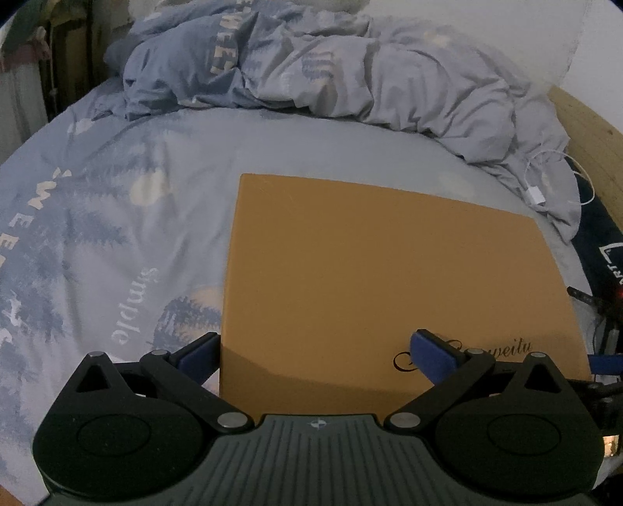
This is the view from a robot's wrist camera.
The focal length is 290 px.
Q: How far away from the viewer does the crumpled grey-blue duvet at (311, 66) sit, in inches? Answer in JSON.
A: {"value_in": 22.0}
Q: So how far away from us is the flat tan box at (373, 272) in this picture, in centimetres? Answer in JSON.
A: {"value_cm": 16.2}
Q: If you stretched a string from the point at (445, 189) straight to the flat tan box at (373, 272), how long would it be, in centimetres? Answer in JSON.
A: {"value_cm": 48.8}
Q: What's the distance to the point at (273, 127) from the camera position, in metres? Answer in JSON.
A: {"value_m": 0.559}
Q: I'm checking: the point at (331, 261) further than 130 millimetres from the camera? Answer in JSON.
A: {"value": true}
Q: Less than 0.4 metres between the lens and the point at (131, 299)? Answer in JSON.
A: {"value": true}
